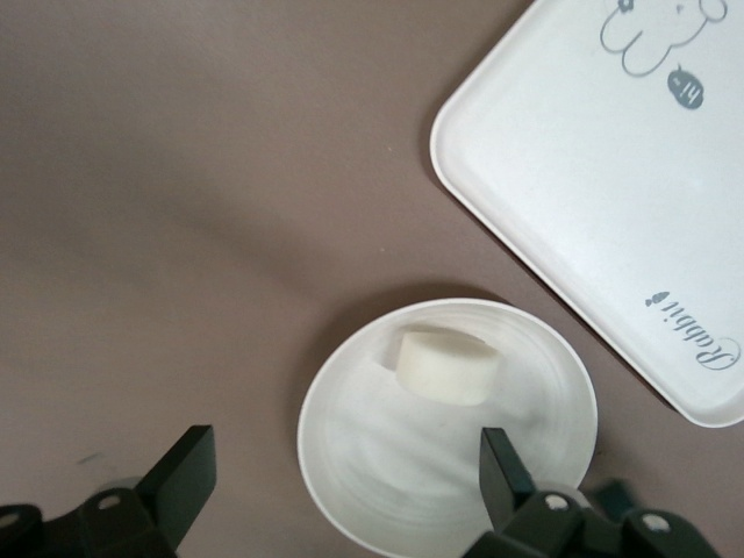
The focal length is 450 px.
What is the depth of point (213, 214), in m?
0.27
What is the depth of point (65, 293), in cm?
28.0
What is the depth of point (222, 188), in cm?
26.9
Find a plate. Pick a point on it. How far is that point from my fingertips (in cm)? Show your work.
Where the fingertips would meet: at (347, 454), depth ≈ 16.4 cm
Plate: at (388, 456), depth ≈ 32.0 cm
Forward = object depth − fingertip depth = 32.0 − 16.4 = 15.6 cm
Right of the fingertips ≈ 2.0 cm
Down from the fingertips ≈ 6.0 cm
Distance = √(forward² + right² + down²) = √(15.6² + 2.0² + 6.0²) = 16.8 cm
